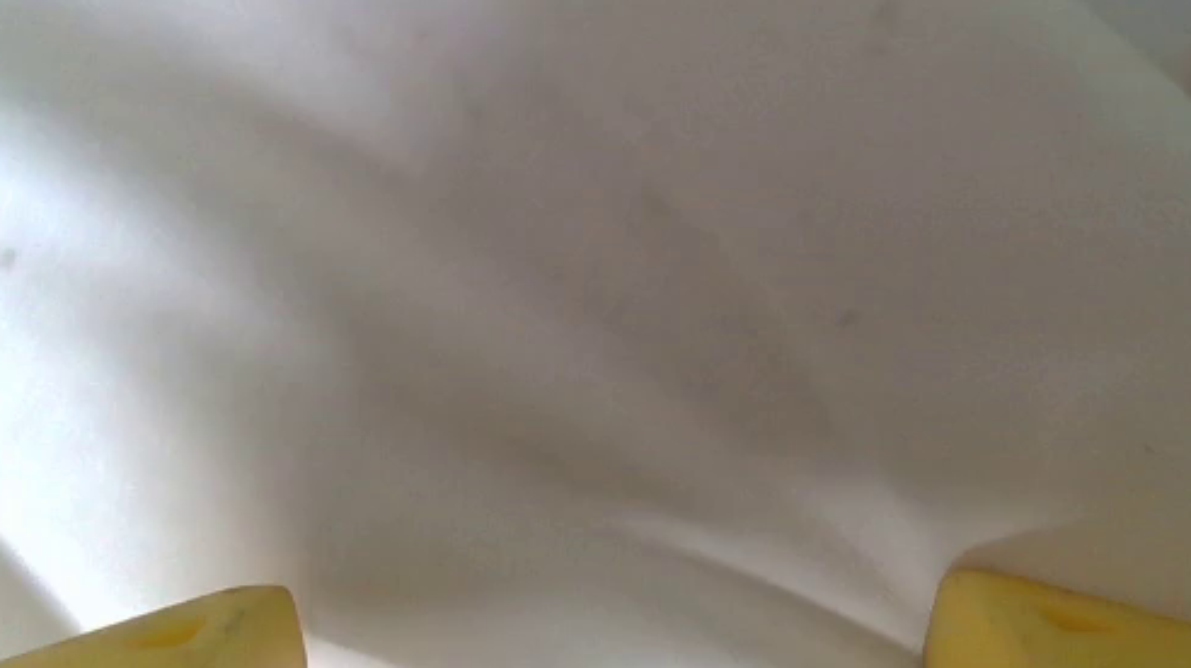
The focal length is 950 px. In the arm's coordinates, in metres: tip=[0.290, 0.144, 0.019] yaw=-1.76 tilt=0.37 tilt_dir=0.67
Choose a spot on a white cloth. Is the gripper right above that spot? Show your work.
White cloth: pixel (453, 168)
Going straight down, the gripper lands at: (638, 590)
Offset right in the picture: about -0.019 m
Offset up in the picture: about 0.044 m
Picture right, in the arm's axes = (cos(yaw), sin(yaw)) = (cos(-1.76), sin(-1.76)) = (-0.188, -0.982)
Picture up, in the arm's axes = (-sin(yaw), cos(yaw)) = (0.982, -0.188)
Move = offset right * picture right + offset up * picture up = -0.019 * (-0.188, -0.982) + 0.044 * (0.982, -0.188) = (0.047, 0.010) m
New position = tip + move = (0.290, 0.144) + (0.047, 0.010) = (0.337, 0.154) m
Length of the move = sqrt(0.047^2 + 0.010^2) = 0.048 m
Lined up (within 0.02 m)? 0.048 >= 0.02, so no
